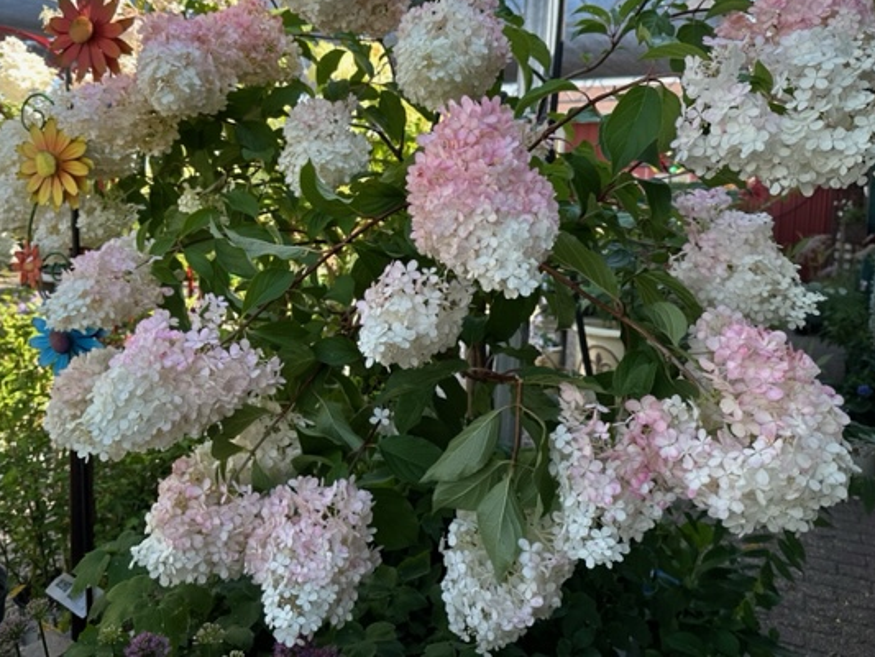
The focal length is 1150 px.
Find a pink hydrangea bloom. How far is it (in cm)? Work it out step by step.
Pixel: (168, 386)
Opposite edges: (63, 432), (251, 349)
Span in pixels = sqrt((251 - 63)**2 + (432 - 349)**2) = 206 px
Real span ~ 19.4 cm
Depth = focal length * real span / span in pixels = 1150 * 19.4 / 206 = 108.3 cm
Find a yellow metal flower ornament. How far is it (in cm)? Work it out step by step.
Pixel: (54, 166)
Opposite edges: (41, 127), (73, 207)
Span in pixels = sqrt((73 - 41)**2 + (207 - 127)**2) = 86 px
Real span ~ 9.8 cm
Depth = focal length * real span / span in pixels = 1150 * 9.8 / 86 = 131.0 cm
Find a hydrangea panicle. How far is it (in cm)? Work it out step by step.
Pixel: (481, 199)
Opposite edges: (452, 102), (513, 296)
Span in pixels = sqrt((513 - 452)**2 + (296 - 102)**2) = 203 px
Real span ~ 17.6 cm
Depth = focal length * real span / span in pixels = 1150 * 17.6 / 203 = 99.7 cm
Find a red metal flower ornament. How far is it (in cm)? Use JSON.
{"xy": [89, 33], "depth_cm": 134.8}
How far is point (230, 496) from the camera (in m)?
1.171
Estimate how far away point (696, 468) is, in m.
0.981
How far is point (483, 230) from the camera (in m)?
0.992
